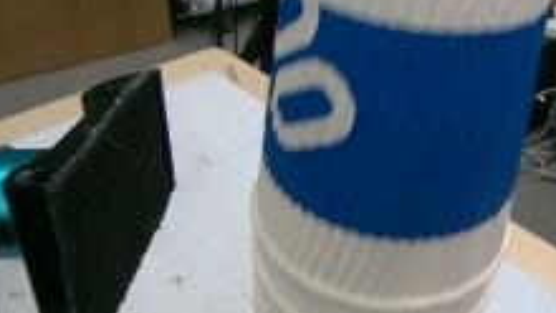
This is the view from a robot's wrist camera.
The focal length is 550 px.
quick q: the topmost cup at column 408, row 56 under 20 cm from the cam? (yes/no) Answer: yes
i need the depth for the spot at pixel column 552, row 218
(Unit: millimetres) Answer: 1683 mm
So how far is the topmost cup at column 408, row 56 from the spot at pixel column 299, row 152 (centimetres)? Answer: 3.7 cm
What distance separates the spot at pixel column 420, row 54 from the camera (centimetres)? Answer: 10.4 cm
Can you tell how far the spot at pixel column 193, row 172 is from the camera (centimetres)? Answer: 63.1 cm
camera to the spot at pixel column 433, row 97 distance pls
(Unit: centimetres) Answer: 10.8 cm
